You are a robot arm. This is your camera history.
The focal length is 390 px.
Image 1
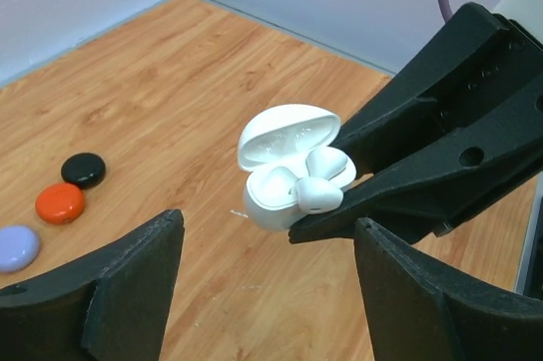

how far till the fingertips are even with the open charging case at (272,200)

0.6 cm.

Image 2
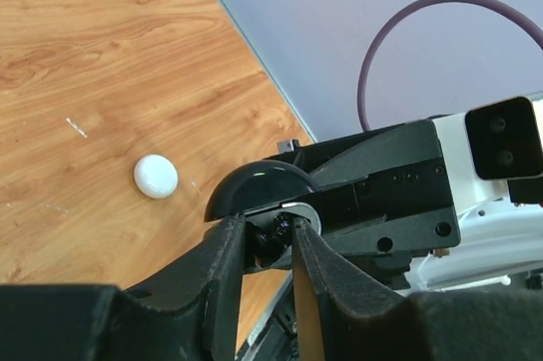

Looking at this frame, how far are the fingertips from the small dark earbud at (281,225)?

0.7 cm.

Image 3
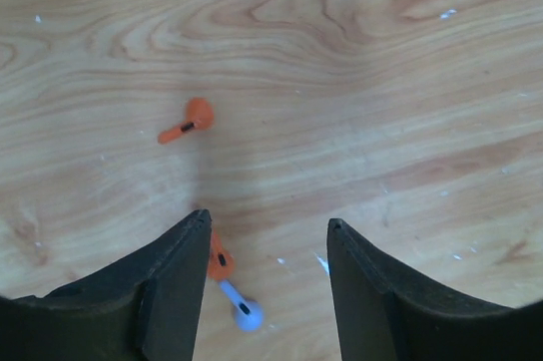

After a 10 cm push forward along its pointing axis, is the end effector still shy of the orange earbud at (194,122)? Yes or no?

No.

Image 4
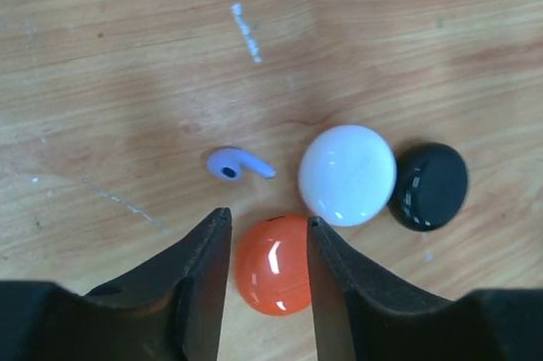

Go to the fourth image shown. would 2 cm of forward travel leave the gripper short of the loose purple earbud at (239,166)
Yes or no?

Yes.

